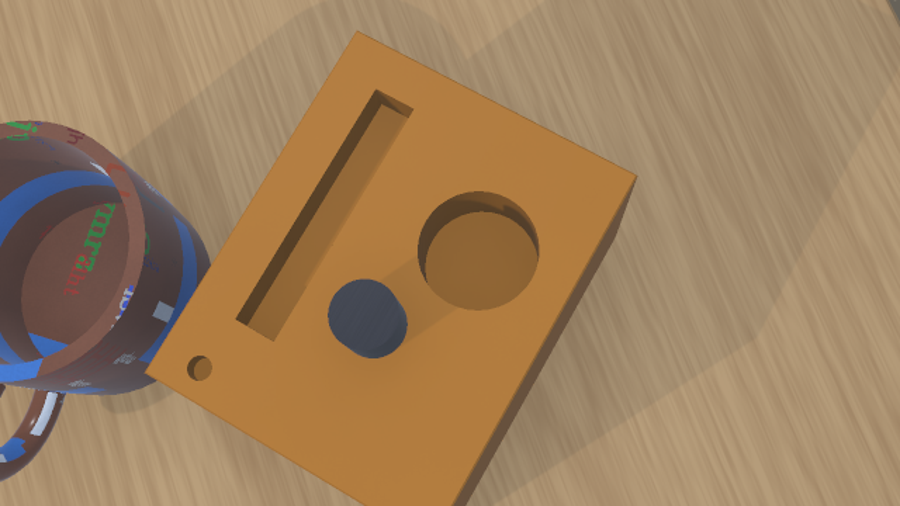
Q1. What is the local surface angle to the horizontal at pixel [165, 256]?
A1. 90°.

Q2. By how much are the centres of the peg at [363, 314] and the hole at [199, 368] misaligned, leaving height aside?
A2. 2.0 inches.

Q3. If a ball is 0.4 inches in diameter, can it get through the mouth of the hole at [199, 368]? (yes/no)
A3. No.

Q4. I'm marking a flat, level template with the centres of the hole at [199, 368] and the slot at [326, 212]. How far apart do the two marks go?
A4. 2.2 inches.

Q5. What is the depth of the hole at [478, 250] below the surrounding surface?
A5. 0.9 inches.

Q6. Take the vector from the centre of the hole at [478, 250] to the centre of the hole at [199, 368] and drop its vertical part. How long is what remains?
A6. 3.3 inches.

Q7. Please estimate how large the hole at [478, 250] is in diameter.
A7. 1.3 inches.

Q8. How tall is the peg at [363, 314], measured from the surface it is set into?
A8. 0.7 inches.

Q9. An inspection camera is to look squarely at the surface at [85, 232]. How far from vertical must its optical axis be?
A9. 0°.

